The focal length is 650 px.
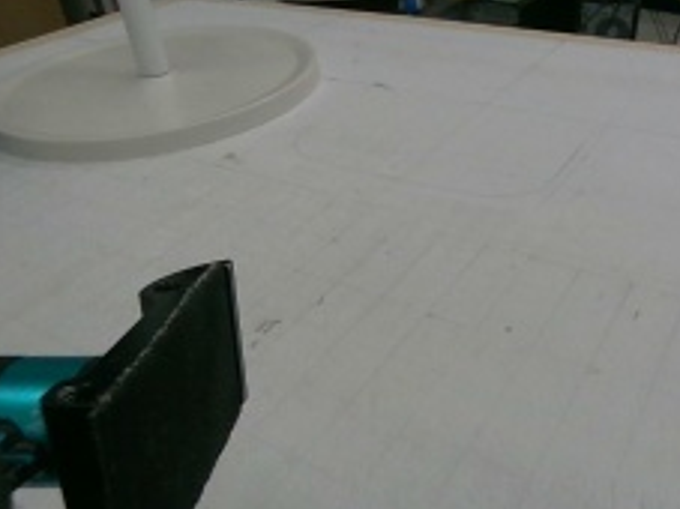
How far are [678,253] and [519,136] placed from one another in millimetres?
119

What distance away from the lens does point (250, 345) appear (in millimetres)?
224

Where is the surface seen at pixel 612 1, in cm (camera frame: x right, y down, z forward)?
(70.2, -65.3, 161.1)

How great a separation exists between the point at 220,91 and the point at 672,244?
27.1 centimetres

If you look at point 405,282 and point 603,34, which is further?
point 603,34

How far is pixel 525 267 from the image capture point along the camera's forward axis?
0.24 m

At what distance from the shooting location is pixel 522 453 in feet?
0.57

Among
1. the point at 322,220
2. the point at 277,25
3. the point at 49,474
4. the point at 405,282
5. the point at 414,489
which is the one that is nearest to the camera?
the point at 49,474

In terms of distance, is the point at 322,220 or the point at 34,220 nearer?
the point at 322,220

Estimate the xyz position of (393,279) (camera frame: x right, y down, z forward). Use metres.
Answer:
(0.021, 0.010, 0.244)

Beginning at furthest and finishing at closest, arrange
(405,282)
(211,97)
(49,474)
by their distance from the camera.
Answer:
(211,97), (405,282), (49,474)

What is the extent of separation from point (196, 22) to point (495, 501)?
1.724 feet

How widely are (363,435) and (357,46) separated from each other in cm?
36.3

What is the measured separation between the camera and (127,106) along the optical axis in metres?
0.40

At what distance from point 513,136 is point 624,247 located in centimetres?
10.9

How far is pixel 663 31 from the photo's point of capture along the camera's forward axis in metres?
2.38

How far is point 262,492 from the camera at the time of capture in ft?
0.58

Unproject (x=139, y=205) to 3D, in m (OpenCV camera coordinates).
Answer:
(-0.092, -0.023, 0.316)

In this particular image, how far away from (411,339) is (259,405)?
5.4cm

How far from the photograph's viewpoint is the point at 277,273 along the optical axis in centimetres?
25.7

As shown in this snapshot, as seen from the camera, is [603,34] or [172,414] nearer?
[172,414]

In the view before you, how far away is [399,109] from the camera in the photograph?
378mm

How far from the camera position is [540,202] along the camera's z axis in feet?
0.91
